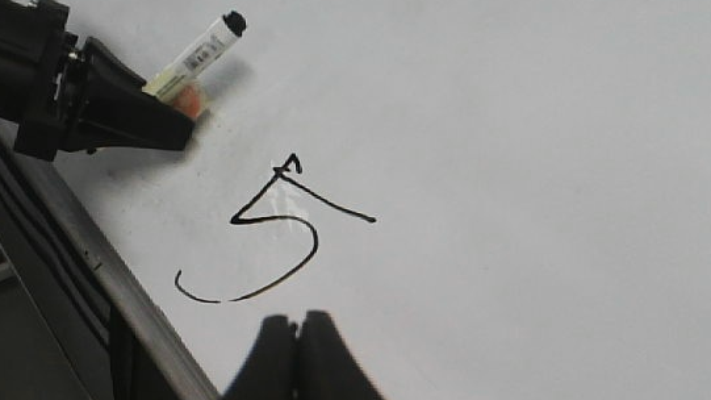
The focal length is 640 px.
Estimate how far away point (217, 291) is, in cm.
37.2
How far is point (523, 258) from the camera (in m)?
0.30
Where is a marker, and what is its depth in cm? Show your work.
Position in the image: (228, 29)
Edges: (154, 95), (241, 17)
Size in the image = sqrt((241 - 154)^2 + (95 - 17)^2) = 117 px
Physical size: about 6.8 cm
Distance = focal length * physical size / size in the image = 640 * 6.8 / 117 = 37.2 cm
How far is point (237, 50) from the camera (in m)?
0.41
